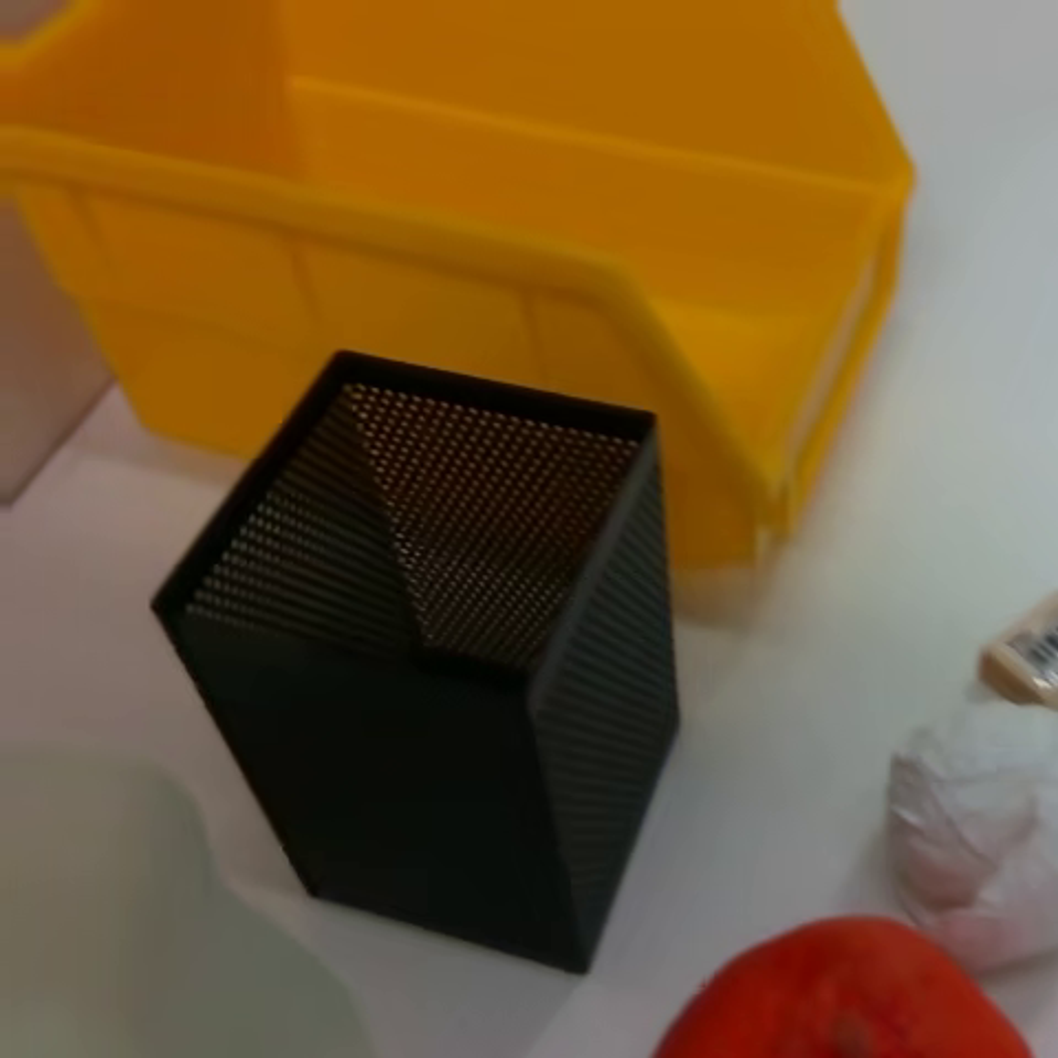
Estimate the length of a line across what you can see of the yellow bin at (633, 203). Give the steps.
True size ≈ 23.4 cm
Edge pixels: (62, 283), (893, 283)
Size in the image = 893 − 62 = 831 px
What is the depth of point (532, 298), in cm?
30.0
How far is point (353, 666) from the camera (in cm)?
22.9
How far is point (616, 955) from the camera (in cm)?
30.5
